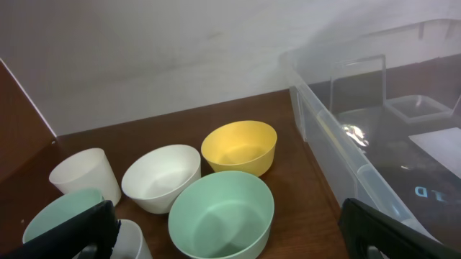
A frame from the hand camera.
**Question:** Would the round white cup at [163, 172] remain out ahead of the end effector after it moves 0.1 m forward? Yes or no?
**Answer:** Yes

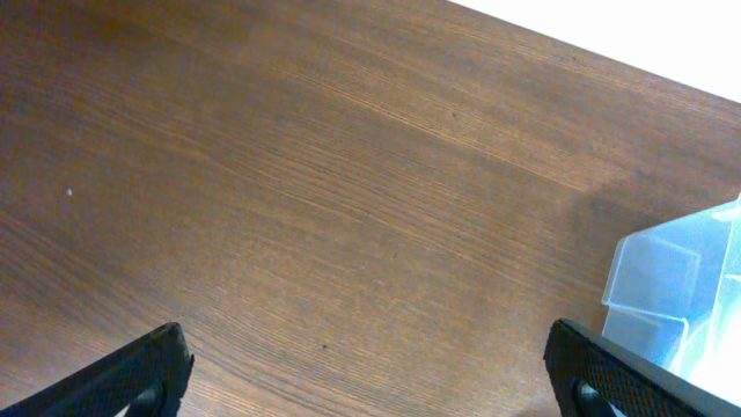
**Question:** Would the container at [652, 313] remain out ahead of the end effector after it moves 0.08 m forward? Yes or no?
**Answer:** Yes

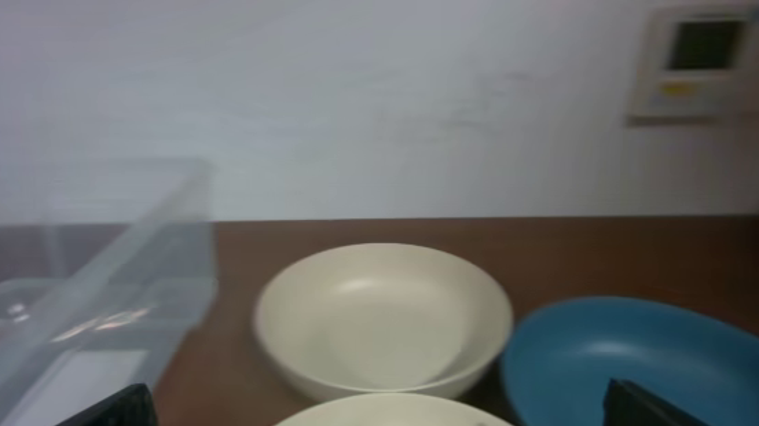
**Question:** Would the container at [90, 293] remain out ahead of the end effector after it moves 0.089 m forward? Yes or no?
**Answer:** Yes

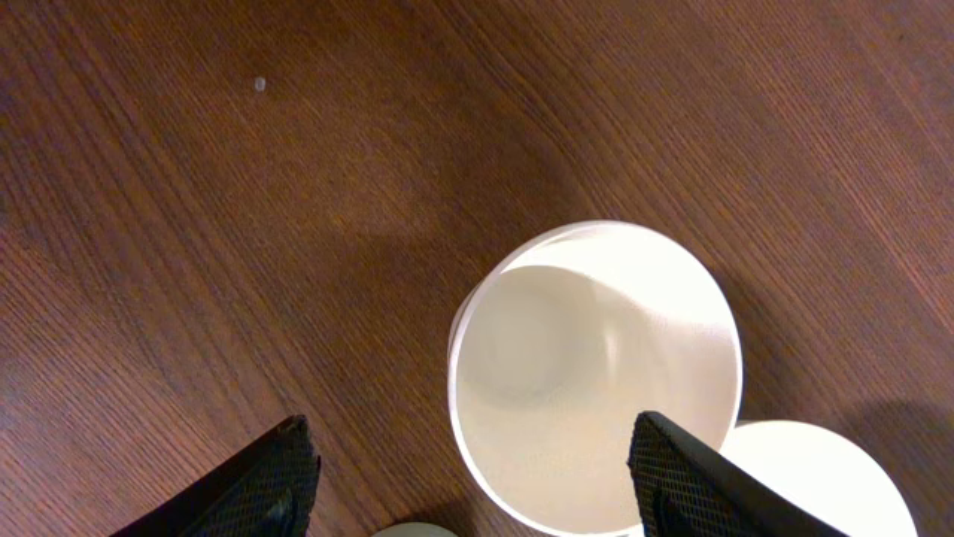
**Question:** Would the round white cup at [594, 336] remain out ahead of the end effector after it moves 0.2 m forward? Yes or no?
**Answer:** No

